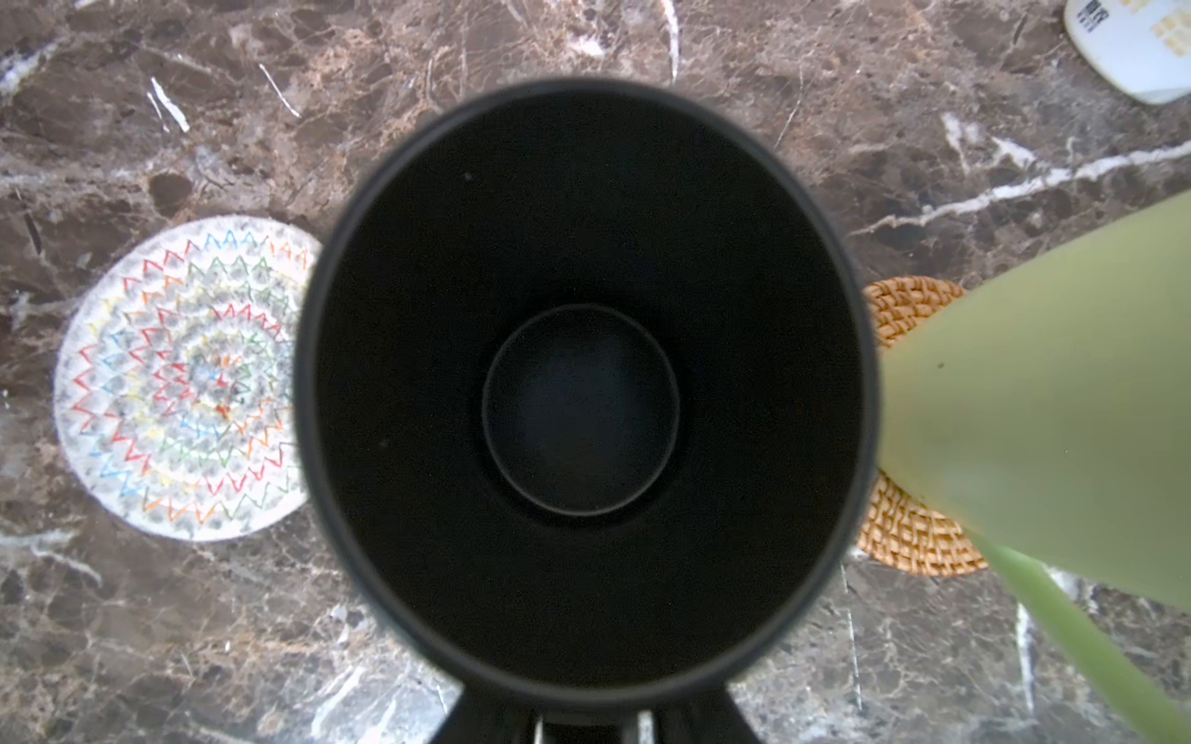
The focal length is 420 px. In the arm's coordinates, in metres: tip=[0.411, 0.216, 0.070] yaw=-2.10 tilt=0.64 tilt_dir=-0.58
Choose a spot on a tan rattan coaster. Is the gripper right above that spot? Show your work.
Tan rattan coaster: at (917, 533)
Where the gripper would land: (596, 607)
Gap right in the picture: about 0.120 m
Gap up in the picture: about 0.005 m
Picture right, in the arm's axes = (cos(yaw), sin(yaw)) = (cos(-2.10), sin(-2.10)) = (-0.505, -0.863)
Picture up, in the arm's axes = (-sin(yaw), cos(yaw)) = (0.863, -0.505)
Move = gap right * picture right + gap up * picture up = 0.120 * (-0.505, -0.863) + 0.005 * (0.863, -0.505) = (-0.056, -0.106) m
Goal = tip + move = (0.411, 0.216) + (-0.056, -0.106) = (0.355, 0.110) m
Length of the move = sqrt((-0.056)^2 + (-0.106)^2) = 0.120 m
Lined up (within 0.02 m)? 0.120 >= 0.02, so no
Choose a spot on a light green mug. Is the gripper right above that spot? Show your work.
Light green mug: at (1031, 400)
Where the gripper would land: (596, 607)
Gap right in the picture: about 0.092 m
Gap up in the picture: about 0.042 m
Picture right, in the arm's axes = (cos(yaw), sin(yaw)) = (cos(-2.10), sin(-2.10)) = (-0.505, -0.863)
Picture up, in the arm's axes = (-sin(yaw), cos(yaw)) = (0.863, -0.505)
Move = gap right * picture right + gap up * picture up = 0.092 * (-0.505, -0.863) + 0.042 * (0.863, -0.505) = (-0.010, -0.101) m
Goal = tip + move = (0.411, 0.216) + (-0.010, -0.101) = (0.401, 0.115) m
Length of the move = sqrt((-0.010)^2 + (-0.101)^2) = 0.101 m
Lined up (within 0.02 m)? 0.101 >= 0.02, so no
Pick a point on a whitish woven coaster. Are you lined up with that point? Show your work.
Whitish woven coaster: at (182, 381)
Where the gripper would land: (596, 607)
Gap right in the picture: about -0.144 m
Gap up in the picture: about 0.054 m
Picture right, in the arm's axes = (cos(yaw), sin(yaw)) = (cos(-2.10), sin(-2.10)) = (-0.505, -0.863)
Picture up, in the arm's axes = (-sin(yaw), cos(yaw)) = (0.863, -0.505)
Move = gap right * picture right + gap up * picture up = -0.144 * (-0.505, -0.863) + 0.054 * (0.863, -0.505) = (0.119, 0.097) m
Goal = tip + move = (0.411, 0.216) + (0.119, 0.097) = (0.530, 0.313) m
Length of the move = sqrt(0.119^2 + 0.097^2) = 0.154 m
Lined up (within 0.02 m)? 0.154 >= 0.02, so no
